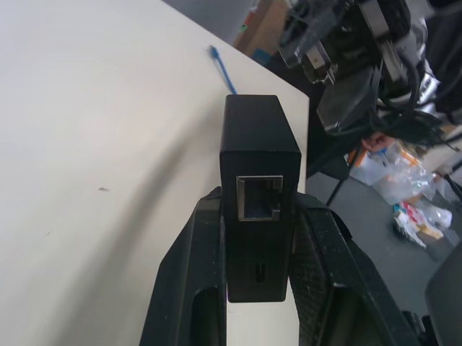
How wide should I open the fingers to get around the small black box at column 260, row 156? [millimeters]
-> 19mm.
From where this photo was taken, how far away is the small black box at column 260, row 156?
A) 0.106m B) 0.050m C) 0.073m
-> C) 0.073m
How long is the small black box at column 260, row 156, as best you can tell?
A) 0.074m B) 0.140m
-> A) 0.074m
